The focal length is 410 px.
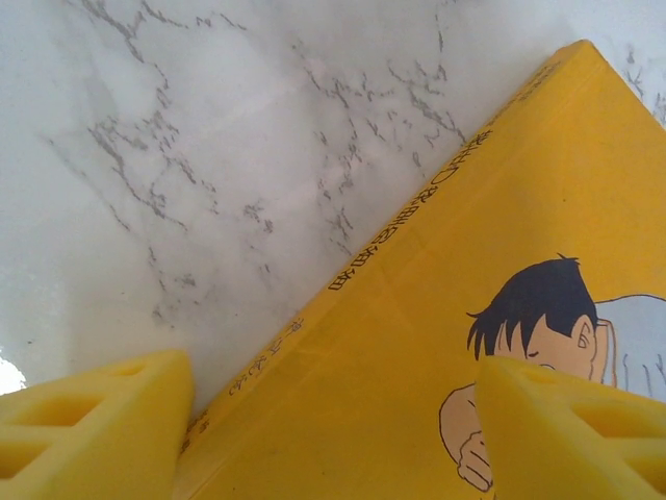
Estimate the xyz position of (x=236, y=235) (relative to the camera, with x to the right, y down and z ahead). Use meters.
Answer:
(-0.021, -0.003, 0.094)

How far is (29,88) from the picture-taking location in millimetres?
80

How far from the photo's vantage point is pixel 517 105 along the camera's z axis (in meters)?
0.103

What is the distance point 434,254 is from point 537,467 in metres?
0.044

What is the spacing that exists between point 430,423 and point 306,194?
6.0 centimetres

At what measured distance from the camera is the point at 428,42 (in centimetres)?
10.6

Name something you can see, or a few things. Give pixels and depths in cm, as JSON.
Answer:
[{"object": "cover", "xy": [416, 333], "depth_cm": 9.0}]

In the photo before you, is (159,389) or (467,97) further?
(467,97)

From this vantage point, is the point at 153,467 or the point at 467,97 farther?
the point at 467,97

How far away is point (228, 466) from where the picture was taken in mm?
80

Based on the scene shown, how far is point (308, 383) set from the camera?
0.275ft

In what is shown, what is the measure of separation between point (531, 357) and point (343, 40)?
0.090m

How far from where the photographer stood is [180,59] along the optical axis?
8.8cm

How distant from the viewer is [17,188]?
8.0 cm

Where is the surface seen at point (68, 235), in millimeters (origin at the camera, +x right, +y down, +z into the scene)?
(-54, -3, 84)

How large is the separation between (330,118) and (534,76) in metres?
0.061

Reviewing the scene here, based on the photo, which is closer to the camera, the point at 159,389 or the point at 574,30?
the point at 159,389

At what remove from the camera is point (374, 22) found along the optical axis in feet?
0.332
